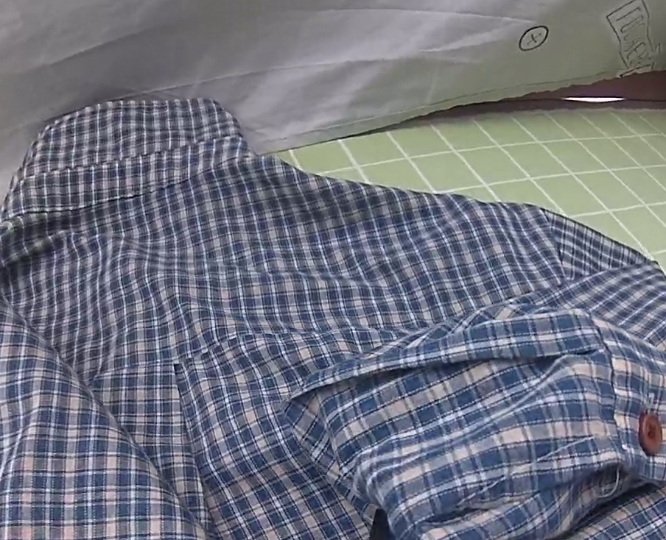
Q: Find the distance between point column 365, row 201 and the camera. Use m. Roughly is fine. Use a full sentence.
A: Seen from the camera, point column 365, row 201 lies at a depth of 0.28 meters.
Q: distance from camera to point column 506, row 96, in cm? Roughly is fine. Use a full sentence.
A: Seen from the camera, point column 506, row 96 lies at a depth of 40 centimeters.
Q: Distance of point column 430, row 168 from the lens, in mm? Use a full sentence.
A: The estimated depth of point column 430, row 168 from the camera is 315 millimeters.
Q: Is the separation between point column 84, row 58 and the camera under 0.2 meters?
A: no
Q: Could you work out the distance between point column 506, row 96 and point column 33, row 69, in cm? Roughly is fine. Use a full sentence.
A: The direct distance between point column 506, row 96 and point column 33, row 69 works out to 35 centimeters.
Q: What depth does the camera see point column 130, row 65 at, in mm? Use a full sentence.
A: Looking through the camera, point column 130, row 65 is about 355 millimeters away.
